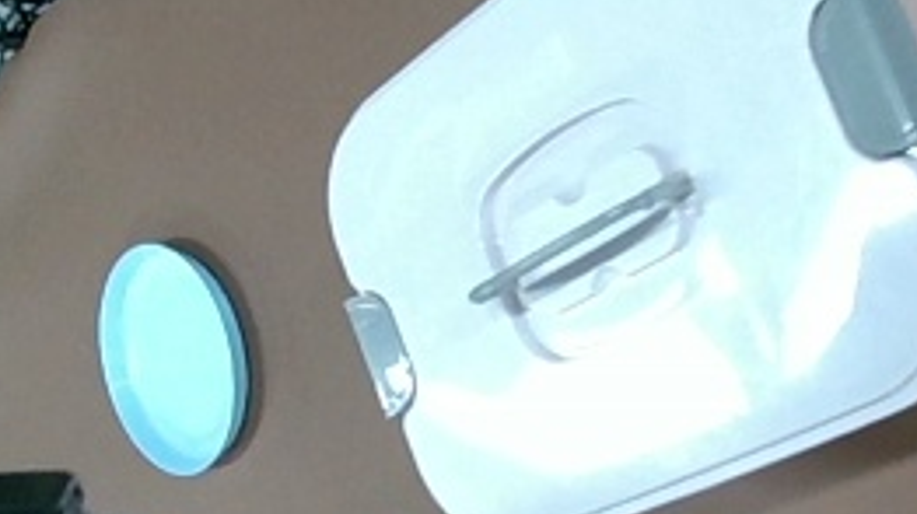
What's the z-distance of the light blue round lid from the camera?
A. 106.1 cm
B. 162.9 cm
A. 106.1 cm
